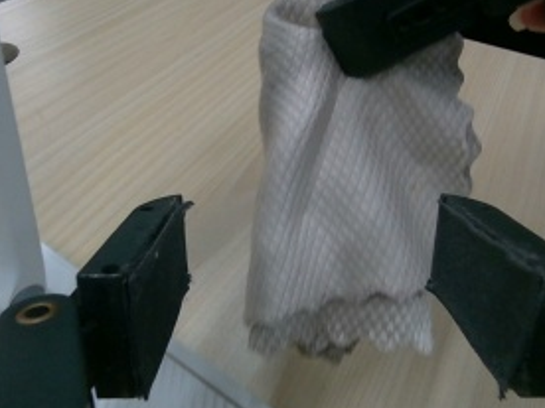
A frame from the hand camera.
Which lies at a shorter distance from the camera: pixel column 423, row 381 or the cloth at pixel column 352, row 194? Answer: cloth at pixel column 352, row 194
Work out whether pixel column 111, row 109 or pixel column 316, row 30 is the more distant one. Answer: pixel column 111, row 109
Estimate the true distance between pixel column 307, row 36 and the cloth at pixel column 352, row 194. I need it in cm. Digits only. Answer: 5.1
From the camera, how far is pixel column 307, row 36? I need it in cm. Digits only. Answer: 13.0
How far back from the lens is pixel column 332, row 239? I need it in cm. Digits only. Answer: 12.6
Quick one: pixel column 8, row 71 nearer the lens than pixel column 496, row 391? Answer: no
